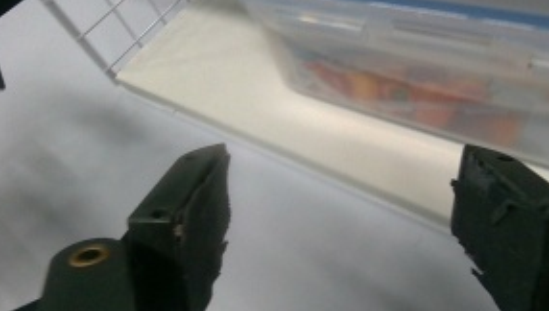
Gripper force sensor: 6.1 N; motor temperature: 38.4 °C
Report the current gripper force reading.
The gripper force reading is 6.1 N.
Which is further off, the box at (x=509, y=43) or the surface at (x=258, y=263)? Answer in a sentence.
The surface at (x=258, y=263) is farther.
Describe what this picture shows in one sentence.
Two dark, worn gripper fingers are in front of a pale shelf holding a clear plastic container with orange-red contents, next to part of a white wire rack.
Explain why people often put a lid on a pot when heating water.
A lid traps heat and steam, so the water boils faster.
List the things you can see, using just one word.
Container
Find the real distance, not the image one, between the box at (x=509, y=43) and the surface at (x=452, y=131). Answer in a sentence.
The distance is about 5.9 centimeters.
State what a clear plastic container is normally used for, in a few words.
Storing food or small items
